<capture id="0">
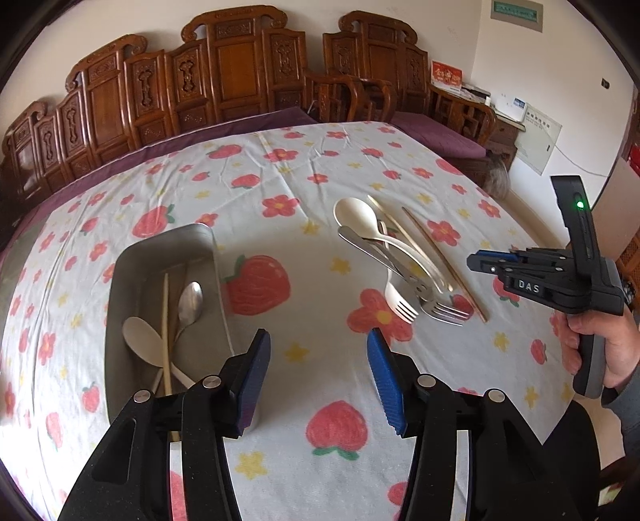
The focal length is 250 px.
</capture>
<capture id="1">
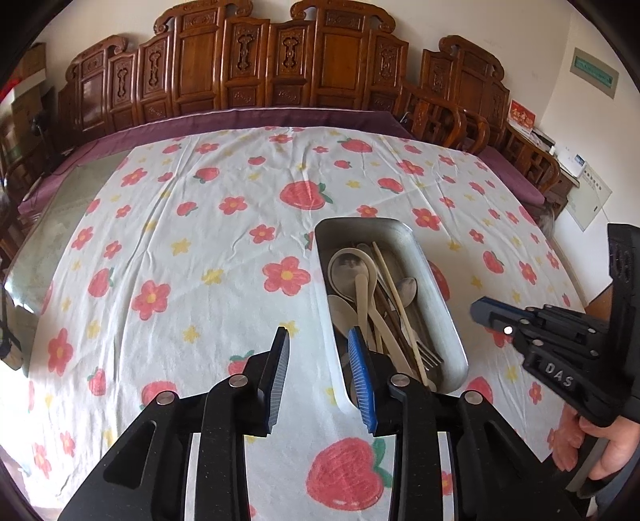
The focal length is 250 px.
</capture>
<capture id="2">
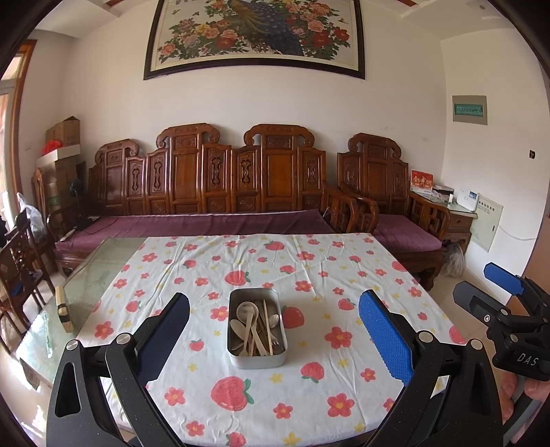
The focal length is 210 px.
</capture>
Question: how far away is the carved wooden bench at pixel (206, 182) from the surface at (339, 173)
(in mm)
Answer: 1006 mm.

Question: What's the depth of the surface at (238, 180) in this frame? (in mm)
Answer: 1491 mm.

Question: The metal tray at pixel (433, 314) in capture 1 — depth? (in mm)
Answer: 245 mm.

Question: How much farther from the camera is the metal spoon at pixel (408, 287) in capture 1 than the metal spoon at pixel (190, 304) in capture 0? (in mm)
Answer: 55 mm.

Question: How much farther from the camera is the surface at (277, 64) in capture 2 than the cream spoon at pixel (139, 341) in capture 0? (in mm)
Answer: 1038 mm.

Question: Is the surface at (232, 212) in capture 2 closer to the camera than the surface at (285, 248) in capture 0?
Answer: No.

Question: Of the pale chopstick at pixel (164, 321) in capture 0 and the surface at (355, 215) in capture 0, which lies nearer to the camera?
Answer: The pale chopstick at pixel (164, 321) in capture 0.

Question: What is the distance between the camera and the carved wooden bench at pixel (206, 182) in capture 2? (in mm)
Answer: 1473 mm.

